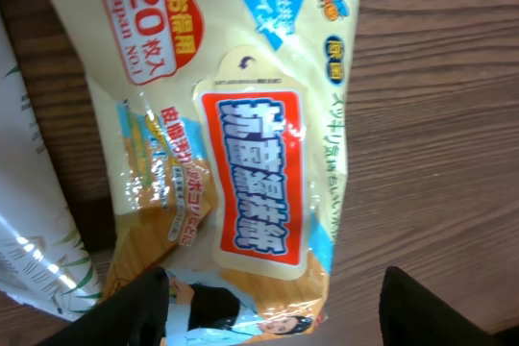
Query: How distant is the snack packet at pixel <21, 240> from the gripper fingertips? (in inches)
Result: About 3.9 inches from the snack packet at pixel <21, 240>.
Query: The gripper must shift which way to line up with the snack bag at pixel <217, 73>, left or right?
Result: It's left for the snack bag at pixel <217, 73>.
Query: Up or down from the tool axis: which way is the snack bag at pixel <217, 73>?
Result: In the gripper's own frame, pointing straight at the snack bag at pixel <217, 73> requires the gripper to move up.
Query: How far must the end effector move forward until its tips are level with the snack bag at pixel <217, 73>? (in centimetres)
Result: That'd be 6.0 centimetres.
